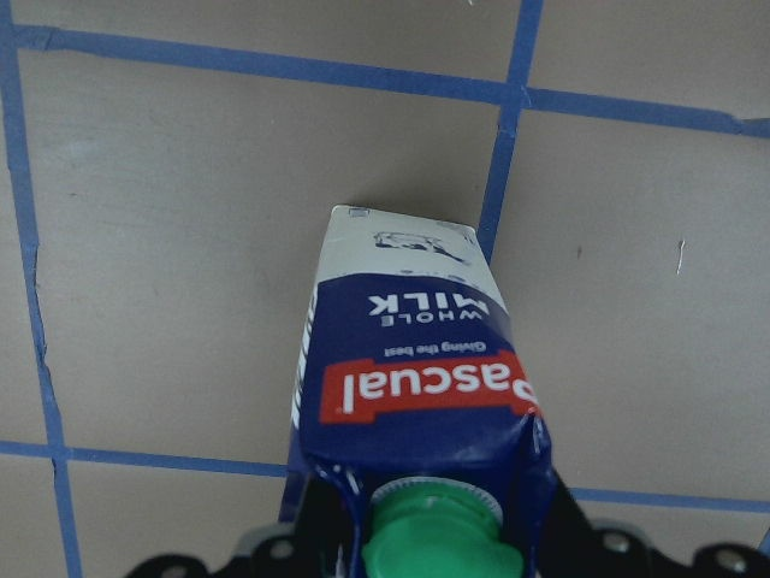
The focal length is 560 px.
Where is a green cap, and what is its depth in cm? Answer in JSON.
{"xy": [434, 536], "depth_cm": 11.9}
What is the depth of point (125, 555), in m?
0.383
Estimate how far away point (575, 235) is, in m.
0.294
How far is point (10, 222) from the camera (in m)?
0.287
